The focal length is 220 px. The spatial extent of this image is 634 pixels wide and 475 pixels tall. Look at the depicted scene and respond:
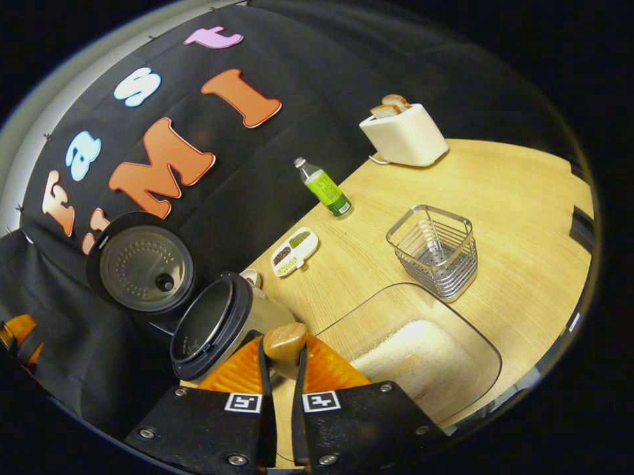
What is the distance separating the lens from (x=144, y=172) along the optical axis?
1.804 ft

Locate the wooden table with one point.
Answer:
[502,198]

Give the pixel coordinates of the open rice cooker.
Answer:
[215, 324]

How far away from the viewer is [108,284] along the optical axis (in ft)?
0.80

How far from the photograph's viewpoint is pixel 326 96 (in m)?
0.65

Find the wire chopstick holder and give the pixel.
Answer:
[435,252]

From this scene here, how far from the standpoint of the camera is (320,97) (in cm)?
64.7

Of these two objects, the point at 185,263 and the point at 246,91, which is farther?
the point at 246,91

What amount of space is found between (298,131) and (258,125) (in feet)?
0.48

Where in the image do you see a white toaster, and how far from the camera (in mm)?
[401,135], 436 mm

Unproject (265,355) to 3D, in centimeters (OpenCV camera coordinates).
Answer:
(-2.7, 8.0, 10.5)

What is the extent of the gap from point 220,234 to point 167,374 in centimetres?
90.2

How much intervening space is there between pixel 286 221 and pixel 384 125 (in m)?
0.54

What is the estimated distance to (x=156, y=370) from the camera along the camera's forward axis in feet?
2.00

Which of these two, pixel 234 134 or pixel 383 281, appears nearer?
pixel 383 281

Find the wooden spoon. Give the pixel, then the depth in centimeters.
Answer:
(284, 338), 11.3 centimeters

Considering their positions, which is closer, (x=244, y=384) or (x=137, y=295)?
(x=244, y=384)

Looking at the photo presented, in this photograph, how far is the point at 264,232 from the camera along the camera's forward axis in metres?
0.81

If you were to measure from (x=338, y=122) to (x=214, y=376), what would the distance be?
0.88 m

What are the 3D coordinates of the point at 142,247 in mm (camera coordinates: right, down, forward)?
(-334, 21, 306)

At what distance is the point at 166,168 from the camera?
1.898ft

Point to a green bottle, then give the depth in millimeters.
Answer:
(325, 189), 534 millimeters

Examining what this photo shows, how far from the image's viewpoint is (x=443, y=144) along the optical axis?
43.7 centimetres
